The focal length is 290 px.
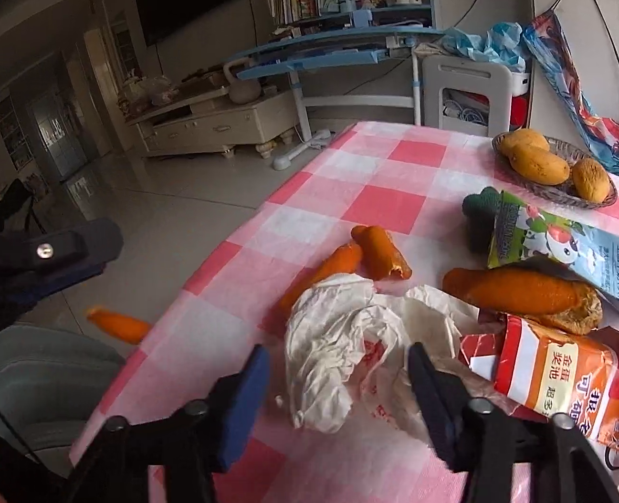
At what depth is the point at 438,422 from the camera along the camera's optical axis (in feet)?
0.219

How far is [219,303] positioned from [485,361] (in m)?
0.158

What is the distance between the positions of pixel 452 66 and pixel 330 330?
1.067m

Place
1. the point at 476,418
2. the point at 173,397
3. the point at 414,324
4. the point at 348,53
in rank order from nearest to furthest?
the point at 476,418
the point at 414,324
the point at 173,397
the point at 348,53

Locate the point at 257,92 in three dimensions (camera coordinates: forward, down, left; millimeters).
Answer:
(1299, -795, 275)

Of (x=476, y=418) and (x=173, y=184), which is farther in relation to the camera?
(x=173, y=184)

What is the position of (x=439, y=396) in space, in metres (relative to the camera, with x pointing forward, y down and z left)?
(0.072, 0.042, -0.037)

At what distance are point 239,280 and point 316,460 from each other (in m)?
0.127

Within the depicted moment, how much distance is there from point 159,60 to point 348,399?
2708 millimetres

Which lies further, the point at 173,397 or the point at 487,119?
the point at 487,119

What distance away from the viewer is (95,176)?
2595mm

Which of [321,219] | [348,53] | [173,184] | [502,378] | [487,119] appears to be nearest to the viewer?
[502,378]

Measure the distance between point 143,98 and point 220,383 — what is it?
249.5 centimetres

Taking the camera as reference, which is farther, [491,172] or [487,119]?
[487,119]

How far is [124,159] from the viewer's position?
102.83 inches

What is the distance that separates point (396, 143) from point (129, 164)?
283.4 centimetres

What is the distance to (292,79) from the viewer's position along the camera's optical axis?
1.230 meters

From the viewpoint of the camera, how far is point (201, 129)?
60.97 inches

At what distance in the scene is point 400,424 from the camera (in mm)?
98

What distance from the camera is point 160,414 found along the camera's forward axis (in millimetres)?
131

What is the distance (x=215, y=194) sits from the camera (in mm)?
1300

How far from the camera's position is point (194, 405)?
0.073m

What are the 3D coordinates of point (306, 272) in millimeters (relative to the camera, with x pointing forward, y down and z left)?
(192, 13, 2)
